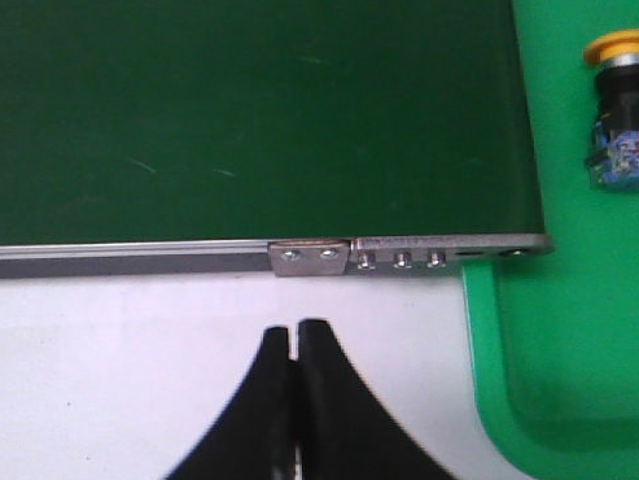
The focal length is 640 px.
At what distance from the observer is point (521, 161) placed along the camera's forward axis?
10.45 inches

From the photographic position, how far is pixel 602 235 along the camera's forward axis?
0.330m

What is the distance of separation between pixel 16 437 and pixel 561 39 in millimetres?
346

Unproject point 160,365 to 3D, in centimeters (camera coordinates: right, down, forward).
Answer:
(-7.7, 6.0, 31.1)

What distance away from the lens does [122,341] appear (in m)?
0.312

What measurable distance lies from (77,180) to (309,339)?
0.601ft

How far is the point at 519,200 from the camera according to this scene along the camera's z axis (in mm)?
261

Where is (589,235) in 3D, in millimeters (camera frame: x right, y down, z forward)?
(135, -3, 330)

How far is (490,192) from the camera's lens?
26.1cm

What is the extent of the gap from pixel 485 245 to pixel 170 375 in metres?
0.160

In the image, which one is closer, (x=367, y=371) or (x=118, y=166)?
(x=118, y=166)

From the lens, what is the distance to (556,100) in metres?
0.346

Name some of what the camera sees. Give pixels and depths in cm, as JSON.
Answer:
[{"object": "button", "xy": [631, 112], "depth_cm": 31.0}, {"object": "green tray", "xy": [587, 396], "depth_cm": 31.3}]

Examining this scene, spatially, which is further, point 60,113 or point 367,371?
point 367,371

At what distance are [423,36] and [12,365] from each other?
24.6 centimetres

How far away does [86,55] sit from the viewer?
26.8 centimetres

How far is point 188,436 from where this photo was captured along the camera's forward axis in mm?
305
